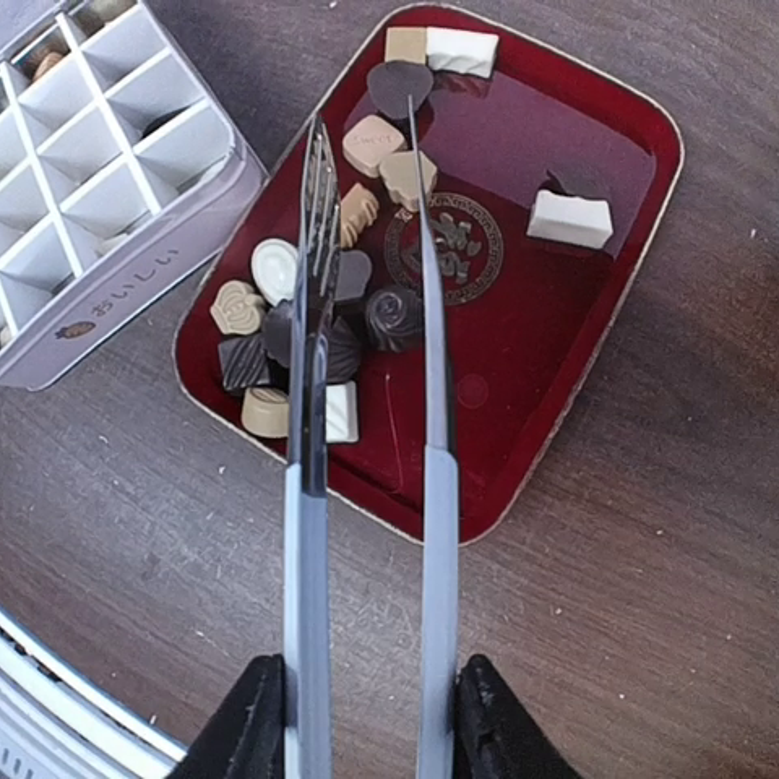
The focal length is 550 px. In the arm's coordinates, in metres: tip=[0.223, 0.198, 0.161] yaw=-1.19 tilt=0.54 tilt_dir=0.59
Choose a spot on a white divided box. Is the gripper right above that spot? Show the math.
White divided box: pixel (59, 215)
Spot straight below the gripper: (412, 542)
Gap right in the picture ≈ -0.155 m
Gap up in the picture ≈ 0.150 m
Picture right, in the arm's axes = (cos(yaw), sin(yaw)) = (cos(-1.19), sin(-1.19)) = (0.372, -0.928)
Picture up, in the arm's axes = (-sin(yaw), cos(yaw)) = (0.928, 0.372)
Move = gap right · picture right + gap up · picture up = -0.155 · (0.372, -0.928) + 0.150 · (0.928, 0.372) = (0.082, 0.200) m
New position = tip + move = (0.223, 0.198) + (0.082, 0.200) = (0.305, 0.398) m
Length of the move = √(0.082² + 0.200²) = 0.216 m
Lined up (within 0.02 m)? 0.216 ≥ 0.02, so no
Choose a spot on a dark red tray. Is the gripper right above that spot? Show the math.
Dark red tray: pixel (533, 312)
Spot straight below the gripper: (412, 542)
Gap right in the picture ≈ 0.058 m
Gap up in the picture ≈ 0.102 m
Picture right, in the arm's axes = (cos(yaw), sin(yaw)) = (cos(-1.19), sin(-1.19)) = (0.372, -0.928)
Picture up, in the arm's axes = (-sin(yaw), cos(yaw)) = (0.928, 0.372)
Move = gap right · picture right + gap up · picture up = 0.058 · (0.372, -0.928) + 0.102 · (0.928, 0.372) = (0.116, -0.016) m
New position = tip + move = (0.223, 0.198) + (0.116, -0.016) = (0.339, 0.182) m
Length of the move = √(0.116² + (-0.016)²) = 0.117 m
Lined up (within 0.02 m)? 0.117 ≥ 0.02, so no
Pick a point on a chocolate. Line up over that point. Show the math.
Chocolate: pixel (395, 320)
Spot straight below the gripper: (412, 542)
Gap right in the picture ≈ -0.004 m
Gap up in the picture ≈ 0.096 m
Picture right, in the arm's axes = (cos(yaw), sin(yaw)) = (cos(-1.19), sin(-1.19)) = (0.372, -0.928)
Picture up, in the arm's axes = (-sin(yaw), cos(yaw)) = (0.928, 0.372)
Move = gap right · picture right + gap up · picture up = -0.004 · (0.372, -0.928) + 0.096 · (0.928, 0.372) = (0.088, 0.039) m
New position = tip + move = (0.223, 0.198) + (0.088, 0.039) = (0.311, 0.237) m
Length of the move = √(0.088² + 0.039²) = 0.096 m
Lined up before the move (within 0.02 m)? 0.096 ≥ 0.02, so no
